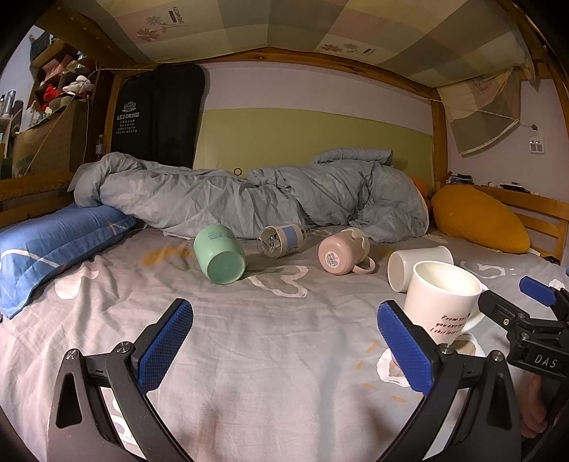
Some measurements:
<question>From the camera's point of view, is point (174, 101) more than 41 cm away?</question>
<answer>yes</answer>
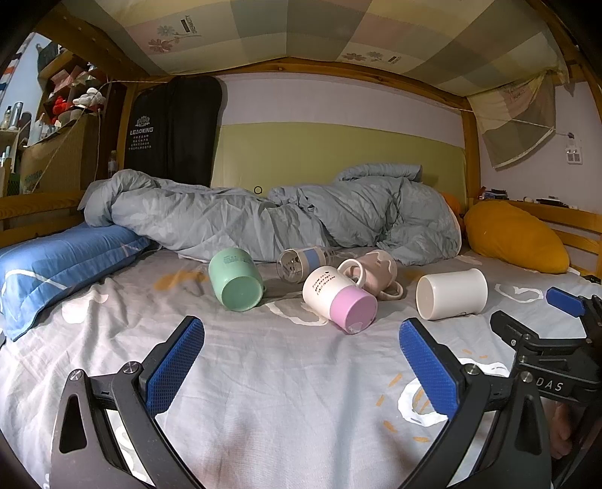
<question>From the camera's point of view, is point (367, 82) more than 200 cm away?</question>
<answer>no</answer>
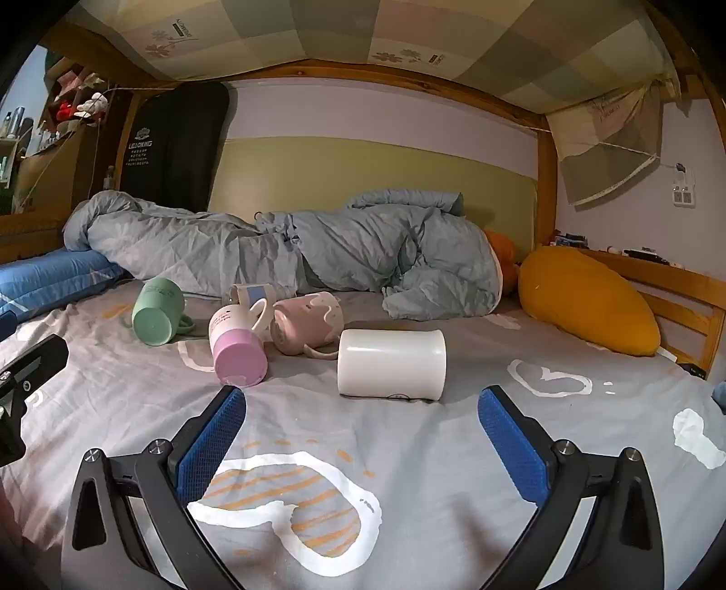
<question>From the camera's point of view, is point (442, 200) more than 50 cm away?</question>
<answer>yes</answer>
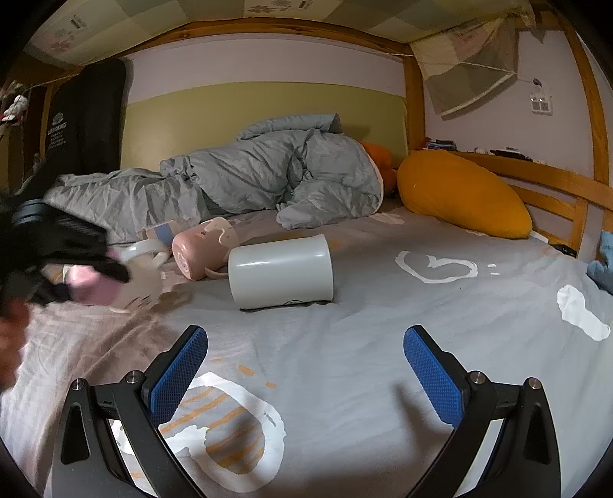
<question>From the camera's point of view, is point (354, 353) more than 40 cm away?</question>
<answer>no</answer>
